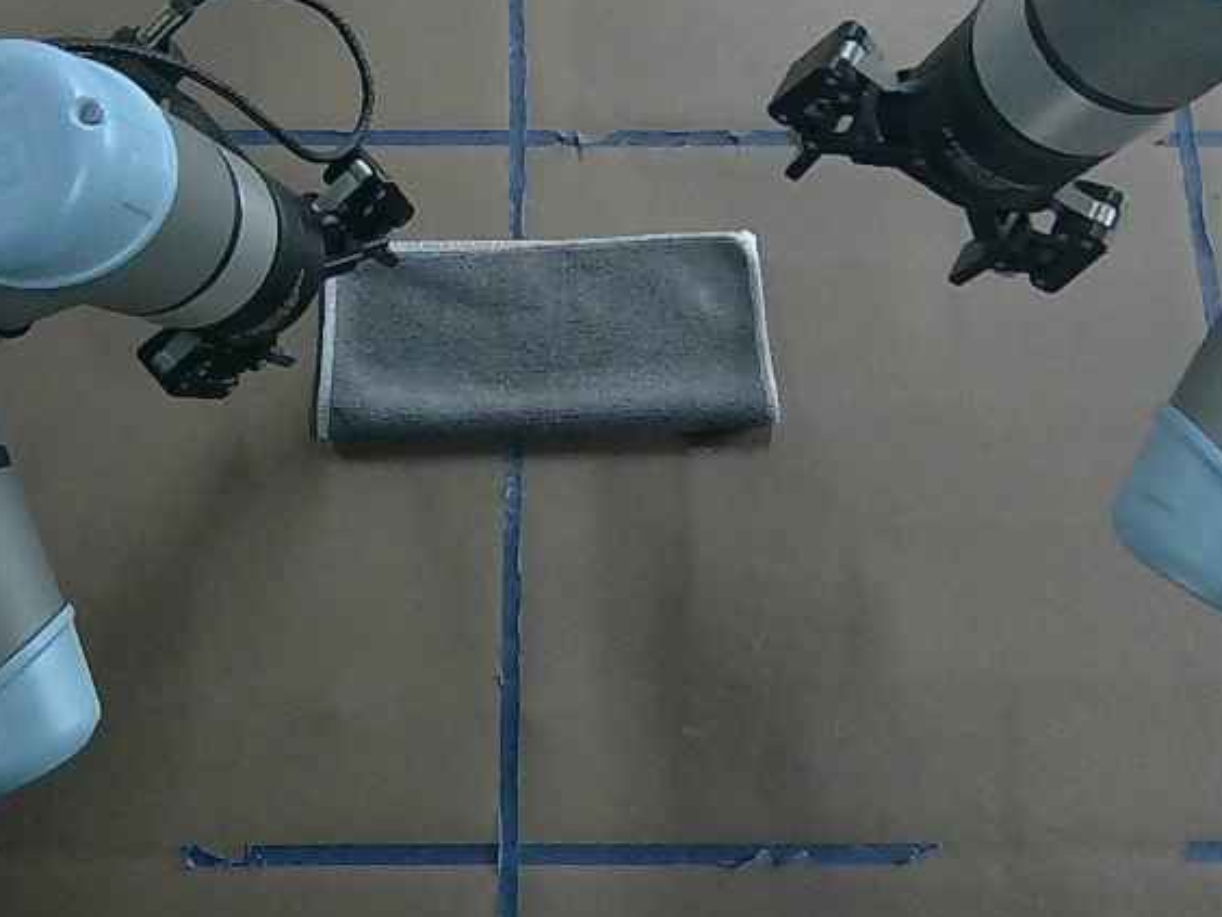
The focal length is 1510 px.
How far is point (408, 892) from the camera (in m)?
0.75
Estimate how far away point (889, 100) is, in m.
0.63
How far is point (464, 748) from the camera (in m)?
0.77
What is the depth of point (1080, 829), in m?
0.76
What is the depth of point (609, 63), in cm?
91.9
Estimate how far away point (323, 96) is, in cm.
90.5
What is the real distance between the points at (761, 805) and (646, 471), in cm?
18.1
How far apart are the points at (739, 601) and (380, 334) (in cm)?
24.5
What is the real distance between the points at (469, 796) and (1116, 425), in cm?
40.5
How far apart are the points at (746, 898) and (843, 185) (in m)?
0.40
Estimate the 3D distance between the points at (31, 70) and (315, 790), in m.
0.44
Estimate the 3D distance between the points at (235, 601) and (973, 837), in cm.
39.6
